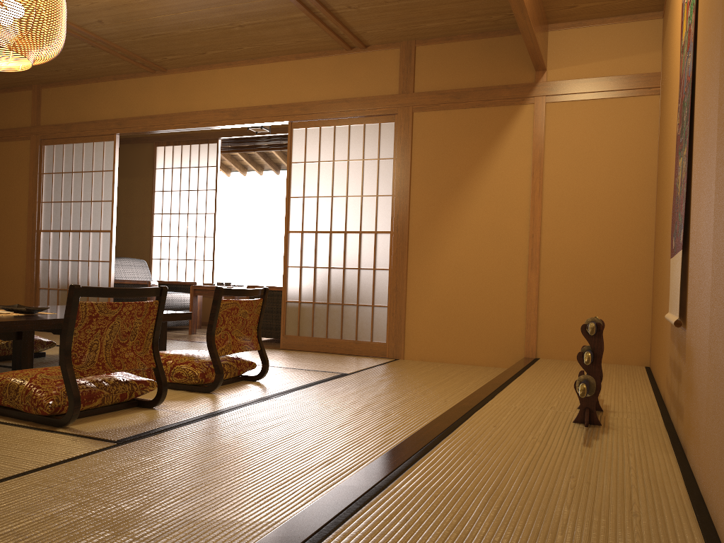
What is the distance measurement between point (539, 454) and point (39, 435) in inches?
68.1

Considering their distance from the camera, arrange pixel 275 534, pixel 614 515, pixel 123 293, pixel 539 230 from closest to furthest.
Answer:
pixel 275 534, pixel 614 515, pixel 123 293, pixel 539 230

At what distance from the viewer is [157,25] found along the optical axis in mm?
4791

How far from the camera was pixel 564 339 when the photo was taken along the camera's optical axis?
446cm

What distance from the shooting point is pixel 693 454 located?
69.6 inches

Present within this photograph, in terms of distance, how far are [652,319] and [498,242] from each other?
45.9 inches

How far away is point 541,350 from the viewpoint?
4.52m

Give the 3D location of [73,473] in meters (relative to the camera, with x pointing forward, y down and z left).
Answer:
(1.84, 0.56, 0.85)

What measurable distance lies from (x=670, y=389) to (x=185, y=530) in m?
2.04

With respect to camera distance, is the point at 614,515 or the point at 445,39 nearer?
the point at 614,515

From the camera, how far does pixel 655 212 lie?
4.25 m

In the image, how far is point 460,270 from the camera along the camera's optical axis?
475 centimetres

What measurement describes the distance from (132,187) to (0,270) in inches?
80.6

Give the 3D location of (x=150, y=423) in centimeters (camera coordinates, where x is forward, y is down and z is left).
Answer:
(250, 56, 84)

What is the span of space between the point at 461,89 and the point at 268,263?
397 inches

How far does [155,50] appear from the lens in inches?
210

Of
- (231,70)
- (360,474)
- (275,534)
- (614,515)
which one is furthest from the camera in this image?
(231,70)

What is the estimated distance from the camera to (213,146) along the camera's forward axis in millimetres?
12222

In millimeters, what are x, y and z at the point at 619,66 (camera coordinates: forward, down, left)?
(4344, -1505, -1781)

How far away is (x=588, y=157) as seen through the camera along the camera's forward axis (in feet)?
14.5

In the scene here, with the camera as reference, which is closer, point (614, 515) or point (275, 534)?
point (275, 534)

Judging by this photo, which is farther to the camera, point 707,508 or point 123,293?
point 123,293

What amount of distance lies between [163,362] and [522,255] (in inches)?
104
